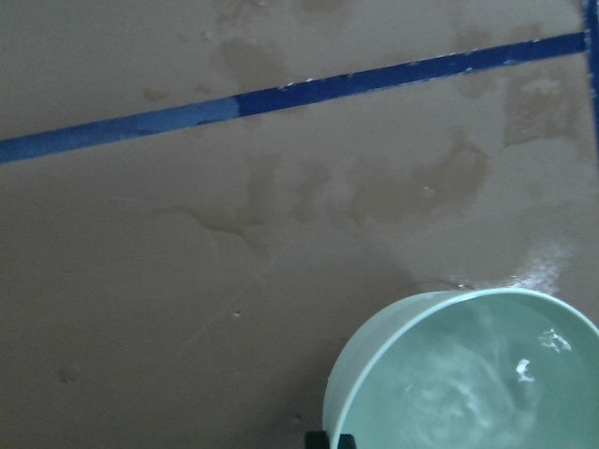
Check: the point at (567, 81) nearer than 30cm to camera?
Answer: yes
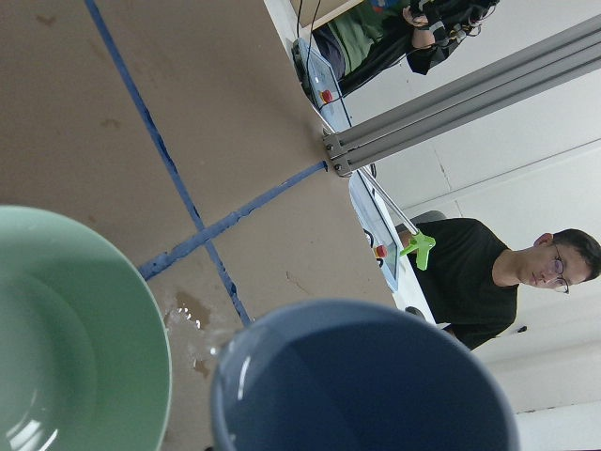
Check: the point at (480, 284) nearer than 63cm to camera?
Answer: no
